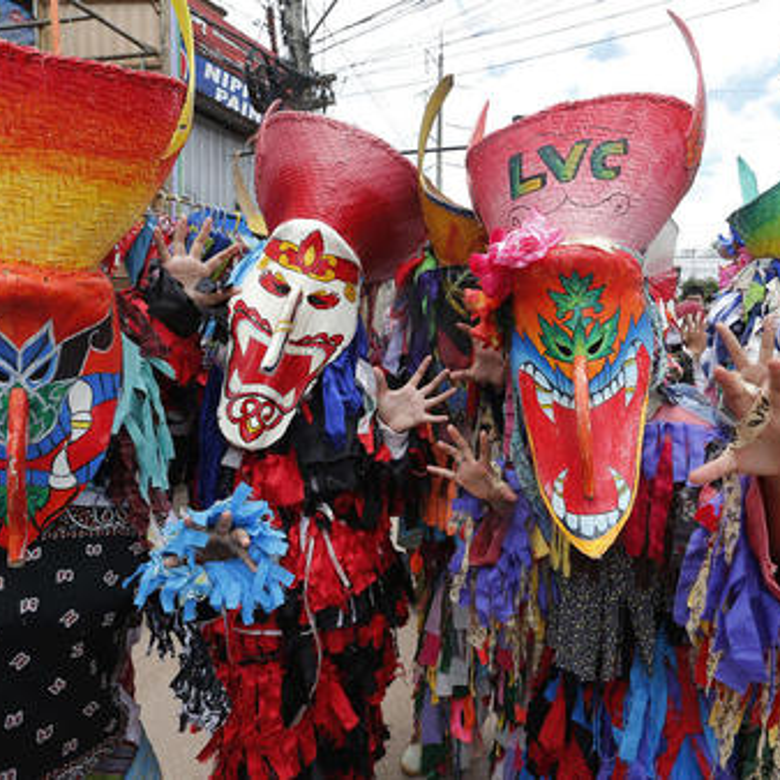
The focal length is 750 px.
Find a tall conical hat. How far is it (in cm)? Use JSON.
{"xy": [340, 185], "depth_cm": 142.2}
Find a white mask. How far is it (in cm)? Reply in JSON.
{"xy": [287, 328], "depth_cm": 133.8}
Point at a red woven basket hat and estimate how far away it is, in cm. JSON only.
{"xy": [594, 165], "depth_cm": 115.7}
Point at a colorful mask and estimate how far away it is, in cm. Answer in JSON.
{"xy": [585, 285], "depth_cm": 110.7}
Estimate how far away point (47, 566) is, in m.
1.107
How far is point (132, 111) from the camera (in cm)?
102.7
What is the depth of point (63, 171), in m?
1.006
